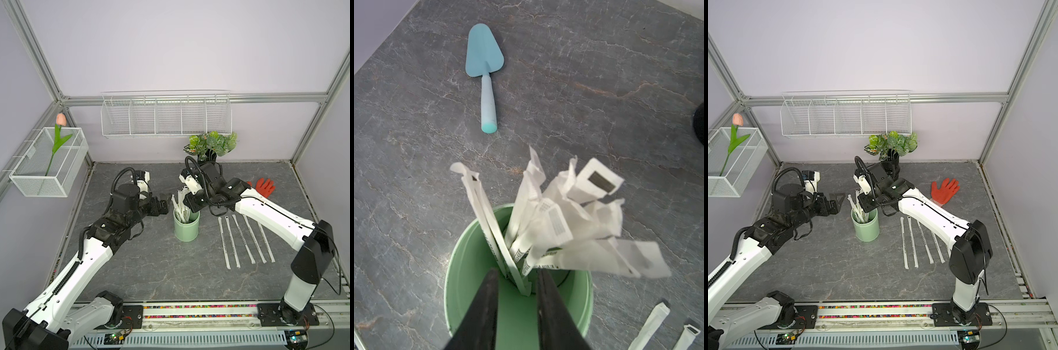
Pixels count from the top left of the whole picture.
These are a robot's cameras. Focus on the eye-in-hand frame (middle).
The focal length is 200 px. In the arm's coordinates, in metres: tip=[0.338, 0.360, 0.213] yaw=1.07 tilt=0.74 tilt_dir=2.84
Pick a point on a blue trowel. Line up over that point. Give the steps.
Blue trowel: at (485, 63)
Where the gripper would land: (540, 245)
Error right in the picture ~ -0.092 m
Error up in the picture ~ 0.291 m
Picture right, in the arm's axes = (cos(yaw), sin(yaw)) = (cos(1.07), sin(1.07)) = (0.480, 0.877)
Picture up, in the arm's axes = (-sin(yaw), cos(yaw)) = (-0.877, 0.480)
Move = error right * picture right + error up * picture up = -0.092 * (0.480, 0.877) + 0.291 * (-0.877, 0.480) = (-0.299, 0.059) m
Target = tip + move = (0.338, 0.360) + (-0.299, 0.059) = (0.039, 0.419) m
Distance to move = sqrt((-0.299)**2 + 0.059**2) = 0.305 m
Already lined up (within 0.02 m)? 0.305 >= 0.02, so no
